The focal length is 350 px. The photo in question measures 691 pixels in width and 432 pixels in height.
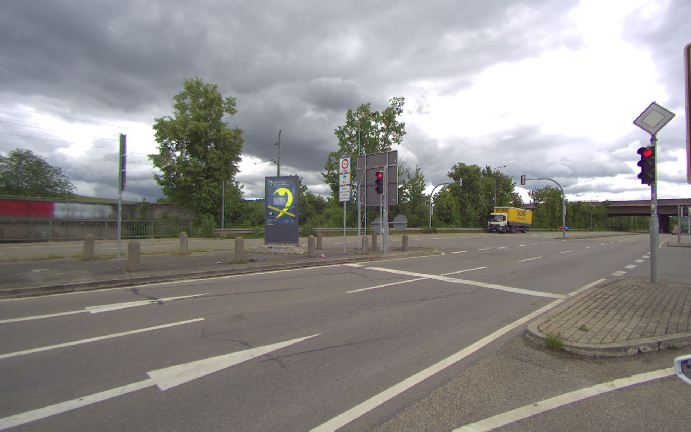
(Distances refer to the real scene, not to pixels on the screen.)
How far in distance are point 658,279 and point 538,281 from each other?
118 inches

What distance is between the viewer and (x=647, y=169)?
8.76 meters

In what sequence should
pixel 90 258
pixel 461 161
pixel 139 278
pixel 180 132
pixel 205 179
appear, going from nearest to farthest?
pixel 139 278 → pixel 90 258 → pixel 180 132 → pixel 205 179 → pixel 461 161

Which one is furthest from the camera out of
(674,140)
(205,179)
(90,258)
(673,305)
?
(205,179)

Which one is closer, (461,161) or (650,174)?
(650,174)

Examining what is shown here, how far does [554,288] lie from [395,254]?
684 cm

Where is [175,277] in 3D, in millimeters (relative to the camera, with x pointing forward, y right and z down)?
(8216, -3997, 1307)

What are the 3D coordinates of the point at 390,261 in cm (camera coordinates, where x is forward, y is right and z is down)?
(1209, 144, 139)

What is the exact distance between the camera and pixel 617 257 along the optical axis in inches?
607

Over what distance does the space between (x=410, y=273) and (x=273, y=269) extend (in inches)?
148

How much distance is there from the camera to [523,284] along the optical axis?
839 centimetres

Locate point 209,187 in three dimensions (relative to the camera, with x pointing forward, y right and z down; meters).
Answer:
(23.74, -9.25, -2.03)

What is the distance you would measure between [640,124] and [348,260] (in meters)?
8.82

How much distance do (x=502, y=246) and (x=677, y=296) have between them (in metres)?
13.1

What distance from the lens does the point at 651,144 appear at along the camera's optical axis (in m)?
8.96

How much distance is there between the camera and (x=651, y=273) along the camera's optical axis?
10847 mm

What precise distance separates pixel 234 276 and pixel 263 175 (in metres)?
6.48

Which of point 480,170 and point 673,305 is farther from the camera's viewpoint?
point 480,170

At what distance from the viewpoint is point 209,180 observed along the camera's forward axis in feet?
77.4

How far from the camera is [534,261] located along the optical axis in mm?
13176

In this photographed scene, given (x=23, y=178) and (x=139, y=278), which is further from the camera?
(x=23, y=178)

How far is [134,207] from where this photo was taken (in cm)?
2623

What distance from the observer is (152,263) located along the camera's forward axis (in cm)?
929
